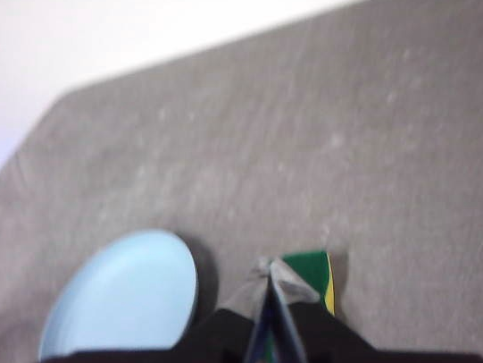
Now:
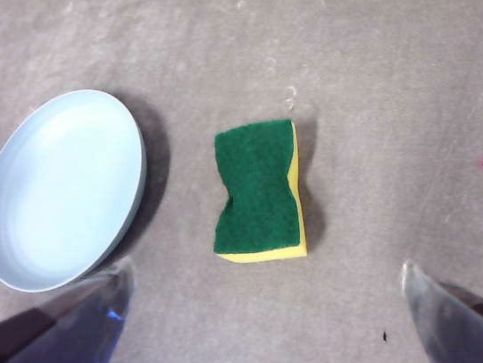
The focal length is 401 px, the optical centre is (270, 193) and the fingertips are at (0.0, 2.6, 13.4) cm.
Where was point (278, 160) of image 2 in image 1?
[316, 284]
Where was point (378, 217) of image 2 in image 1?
[409, 338]
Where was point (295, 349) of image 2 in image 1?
out of view
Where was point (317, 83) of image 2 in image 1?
[346, 224]
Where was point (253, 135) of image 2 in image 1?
[294, 262]
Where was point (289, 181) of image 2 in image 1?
[326, 304]
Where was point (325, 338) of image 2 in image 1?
out of view
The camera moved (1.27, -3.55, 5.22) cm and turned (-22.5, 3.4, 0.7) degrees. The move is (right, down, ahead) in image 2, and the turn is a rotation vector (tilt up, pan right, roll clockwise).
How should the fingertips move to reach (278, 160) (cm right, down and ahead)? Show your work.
Match in image 1: (316, 284)
Lens distortion: small
Corrected for the turn = (316, 284) rotated by (22.5, -3.4, -0.7) degrees = (291, 124)
Disparity in y = 124 - 160 = -36 px
Pixels from centre = 124 - 193 = -69 px
Depth = (focal length * move down - pixels from centre * move ahead) / disparity = (401 * (-3.55) - (-69) * 5.22) / (-36) = (-1423.55 - (-360.18)) / (-36) = -1063.37 / (-36) = 29.5 cm
Right of the camera = (x - centre x) * depth / focal length = (278 - 270) * 29.5 / 401 = 0.6 cm
Down from the camera = (y - centre y) * depth / focal length = (160 - 193) * 29.5 / 401 = -2.4 cm
Offset = (right, down, depth) - fingertips = (0.6, -2.4, 29.5) - (0.0, 2.6, 13.4) = (0.6, -5.0, 16.1) cm
Between the fingers? no
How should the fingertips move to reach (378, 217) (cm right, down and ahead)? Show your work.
Match in image 1: (409, 338)
Lens distortion: small
Corrected for the turn = (409, 338) rotated by (22.5, -3.4, -0.7) degrees = (376, 172)
Disparity in y = 172 - 217 = -45 px
Pixels from centre = 172 - 193 = -21 px
Depth = (focal length * move down - pixels from centre * move ahead) / disparity = (401 * (-3.55) - (-21) * 5.22) / (-45) = (-1423.55 - (-109.62)) / (-45) = -1313.93 / (-45) = 29.2 cm
Right of the camera = (x - centre x) * depth / focal length = (378 - 270) * 29.2 / 401 = 7.9 cm
Down from the camera = (y - centre y) * depth / focal length = (217 - 193) * 29.2 / 401 = 1.7 cm
Offset = (right, down, depth) - fingertips = (7.9, 1.7, 29.2) - (0.0, 2.6, 13.4) = (7.9, -0.9, 15.8) cm
Between the fingers? no
